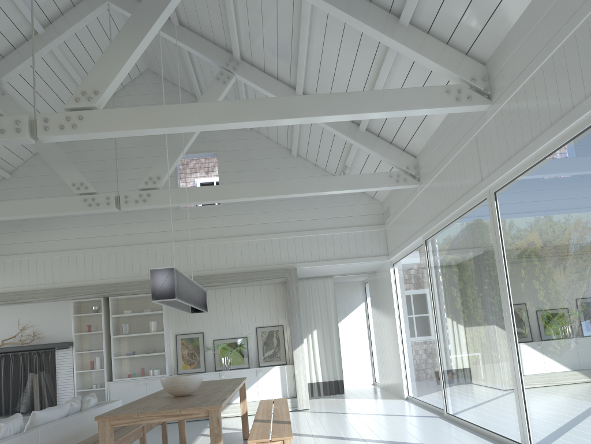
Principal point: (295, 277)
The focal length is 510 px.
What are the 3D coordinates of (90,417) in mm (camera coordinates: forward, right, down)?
(5875, -2369, 1605)

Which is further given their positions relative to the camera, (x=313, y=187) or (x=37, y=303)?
(x=37, y=303)

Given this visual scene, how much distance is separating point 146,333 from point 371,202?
4.57 m

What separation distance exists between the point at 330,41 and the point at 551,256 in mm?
3324

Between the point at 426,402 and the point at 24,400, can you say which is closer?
the point at 426,402

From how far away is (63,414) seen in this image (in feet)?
17.8

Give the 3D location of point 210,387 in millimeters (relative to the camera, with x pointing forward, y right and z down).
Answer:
(5360, -891, 1154)

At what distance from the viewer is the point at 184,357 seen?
354 inches

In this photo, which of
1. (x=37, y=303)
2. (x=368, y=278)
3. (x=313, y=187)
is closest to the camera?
(x=313, y=187)

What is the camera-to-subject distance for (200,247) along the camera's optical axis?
893 centimetres

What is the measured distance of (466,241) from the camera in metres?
5.48

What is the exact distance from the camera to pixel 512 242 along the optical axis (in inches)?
175

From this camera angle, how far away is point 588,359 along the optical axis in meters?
3.48

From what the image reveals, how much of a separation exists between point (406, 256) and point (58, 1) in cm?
610

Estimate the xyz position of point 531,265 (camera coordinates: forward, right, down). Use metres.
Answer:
(4.13, 1.92, -0.10)

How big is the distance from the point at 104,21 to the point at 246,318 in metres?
5.21

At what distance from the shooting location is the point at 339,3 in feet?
15.1

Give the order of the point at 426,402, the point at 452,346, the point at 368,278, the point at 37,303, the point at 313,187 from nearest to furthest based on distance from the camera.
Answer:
the point at 452,346, the point at 313,187, the point at 426,402, the point at 37,303, the point at 368,278

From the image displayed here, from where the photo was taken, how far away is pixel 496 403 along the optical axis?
5.05m

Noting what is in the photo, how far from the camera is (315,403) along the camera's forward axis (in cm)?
938

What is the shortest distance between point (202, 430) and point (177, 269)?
3.78m

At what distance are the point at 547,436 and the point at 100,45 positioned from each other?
8079mm
